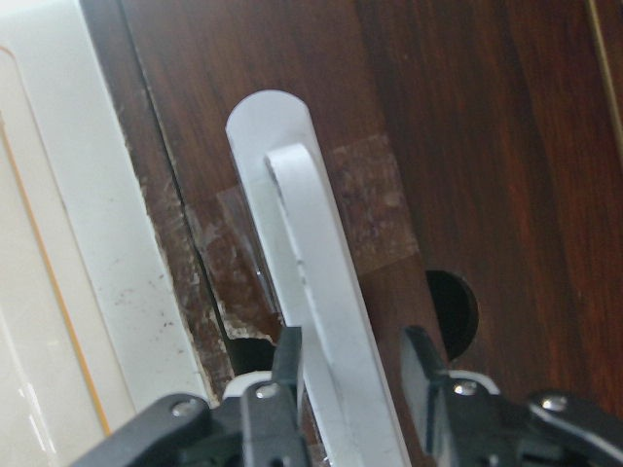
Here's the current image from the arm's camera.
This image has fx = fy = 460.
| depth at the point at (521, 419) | 103 mm. |
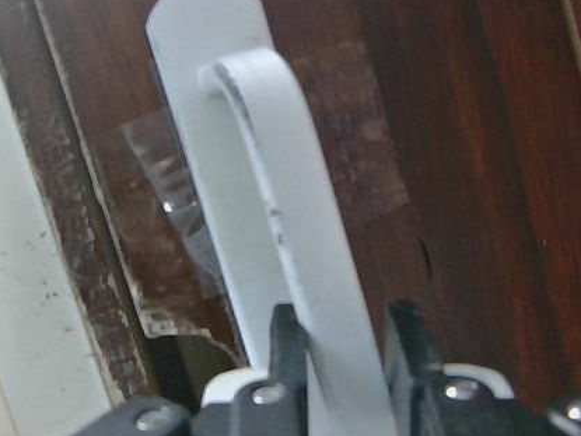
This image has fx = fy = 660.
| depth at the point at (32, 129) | 200 mm. |
